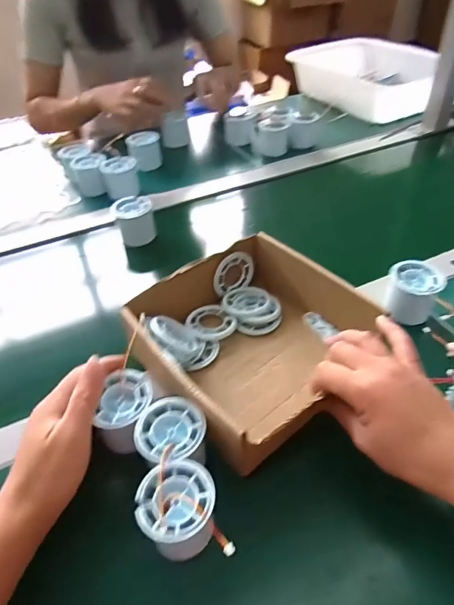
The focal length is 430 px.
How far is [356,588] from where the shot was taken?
0.38 metres

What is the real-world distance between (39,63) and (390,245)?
0.89 m

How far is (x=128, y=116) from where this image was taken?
0.77 meters

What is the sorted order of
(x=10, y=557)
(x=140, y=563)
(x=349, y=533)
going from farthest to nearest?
(x=349, y=533) → (x=140, y=563) → (x=10, y=557)

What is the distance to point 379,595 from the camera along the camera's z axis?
377 mm

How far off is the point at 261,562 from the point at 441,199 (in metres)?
0.85

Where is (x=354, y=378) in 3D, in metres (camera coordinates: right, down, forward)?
(0.098, 0.058, 0.328)

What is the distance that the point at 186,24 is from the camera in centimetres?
92.6

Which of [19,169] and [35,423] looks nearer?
[35,423]

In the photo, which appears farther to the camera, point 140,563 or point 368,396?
point 140,563

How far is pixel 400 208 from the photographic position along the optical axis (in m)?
1.01

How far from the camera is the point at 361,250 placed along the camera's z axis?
111.3 cm

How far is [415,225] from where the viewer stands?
1010 millimetres

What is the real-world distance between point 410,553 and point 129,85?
812 millimetres

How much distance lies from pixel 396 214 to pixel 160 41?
660mm

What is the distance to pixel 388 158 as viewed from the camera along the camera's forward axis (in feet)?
3.18

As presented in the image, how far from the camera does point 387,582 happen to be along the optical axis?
37.9 centimetres

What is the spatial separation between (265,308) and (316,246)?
2.386ft

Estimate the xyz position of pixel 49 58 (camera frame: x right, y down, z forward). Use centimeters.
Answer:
(-36.6, -50.3, 88.1)

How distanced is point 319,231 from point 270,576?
89.9 centimetres

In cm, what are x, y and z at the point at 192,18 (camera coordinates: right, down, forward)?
(-7.4, -60.9, 91.8)

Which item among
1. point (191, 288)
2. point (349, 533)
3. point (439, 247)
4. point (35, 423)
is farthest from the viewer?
point (439, 247)

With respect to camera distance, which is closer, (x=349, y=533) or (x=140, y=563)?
(x=140, y=563)
